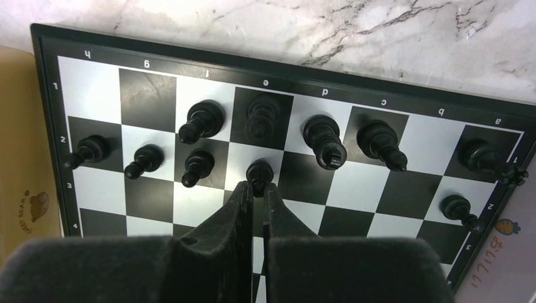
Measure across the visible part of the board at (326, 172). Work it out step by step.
Physical size ≈ 27.7 cm
Opposite edges: (48, 129), (505, 201)
Size in pixels = √((505 − 48)² + (201 − 129)²) = 463 px
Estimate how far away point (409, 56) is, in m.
0.152
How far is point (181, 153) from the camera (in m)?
0.162
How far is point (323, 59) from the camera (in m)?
0.155
